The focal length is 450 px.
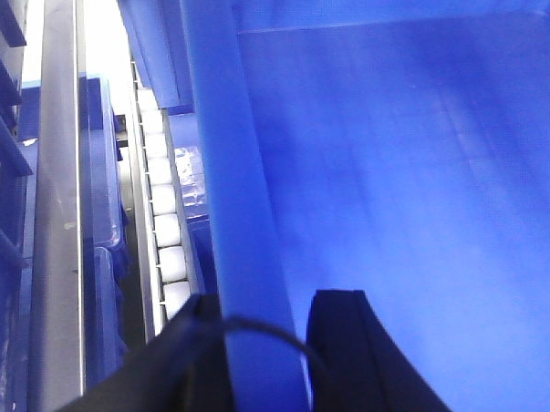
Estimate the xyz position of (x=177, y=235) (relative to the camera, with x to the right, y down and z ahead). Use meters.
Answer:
(-0.098, 0.030, 0.450)

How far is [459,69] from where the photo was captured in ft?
1.152

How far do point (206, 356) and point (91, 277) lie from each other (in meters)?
0.321

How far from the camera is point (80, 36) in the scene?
1.640ft

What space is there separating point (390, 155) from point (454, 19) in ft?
0.481

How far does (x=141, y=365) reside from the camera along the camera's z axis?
0.080 metres

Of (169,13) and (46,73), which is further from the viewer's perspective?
(46,73)

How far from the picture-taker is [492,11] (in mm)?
373

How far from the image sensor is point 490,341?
270 millimetres

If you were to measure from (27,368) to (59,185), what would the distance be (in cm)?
15.4

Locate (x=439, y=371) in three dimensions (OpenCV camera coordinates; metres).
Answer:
(0.093, 0.093, 0.261)

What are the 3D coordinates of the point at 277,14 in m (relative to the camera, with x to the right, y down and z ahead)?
(0.002, -0.148, 0.341)

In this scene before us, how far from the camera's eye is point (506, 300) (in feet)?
0.919

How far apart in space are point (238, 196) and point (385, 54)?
0.266 metres

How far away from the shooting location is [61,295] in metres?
0.348

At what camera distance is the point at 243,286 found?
0.373 feet

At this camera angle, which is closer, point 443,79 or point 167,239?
point 443,79

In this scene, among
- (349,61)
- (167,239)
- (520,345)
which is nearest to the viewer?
(520,345)

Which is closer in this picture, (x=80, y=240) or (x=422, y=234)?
(x=422, y=234)

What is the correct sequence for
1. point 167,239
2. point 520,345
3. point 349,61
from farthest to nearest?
point 167,239, point 349,61, point 520,345

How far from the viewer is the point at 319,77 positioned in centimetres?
33.7

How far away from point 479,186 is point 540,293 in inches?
3.02

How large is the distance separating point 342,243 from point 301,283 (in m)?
0.038
